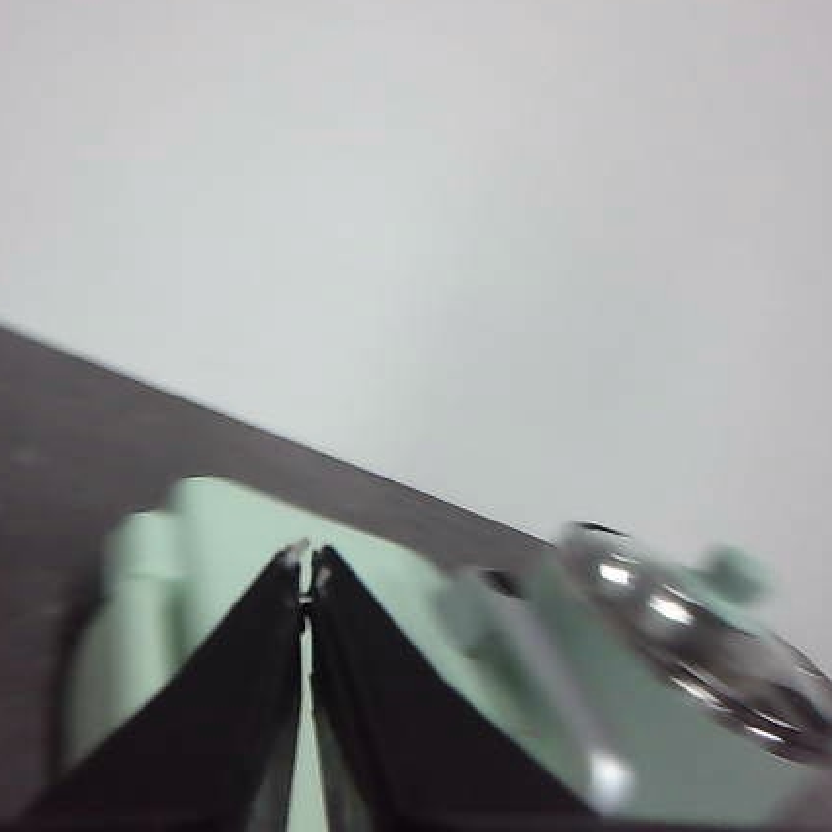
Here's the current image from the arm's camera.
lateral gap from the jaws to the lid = right 7.3 inches
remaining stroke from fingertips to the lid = 10.2 inches
